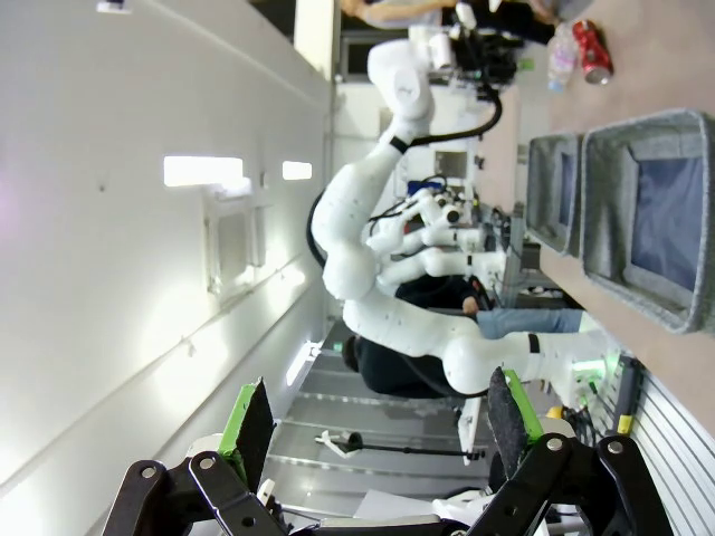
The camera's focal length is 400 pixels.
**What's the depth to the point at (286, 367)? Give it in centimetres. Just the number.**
422

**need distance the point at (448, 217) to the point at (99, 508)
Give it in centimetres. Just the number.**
237

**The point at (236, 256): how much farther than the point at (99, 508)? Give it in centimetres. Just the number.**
149

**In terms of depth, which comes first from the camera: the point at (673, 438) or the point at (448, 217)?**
point at (673, 438)

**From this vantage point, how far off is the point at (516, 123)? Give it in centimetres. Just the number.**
167

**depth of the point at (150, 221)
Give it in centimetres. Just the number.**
213

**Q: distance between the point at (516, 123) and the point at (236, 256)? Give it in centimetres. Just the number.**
226

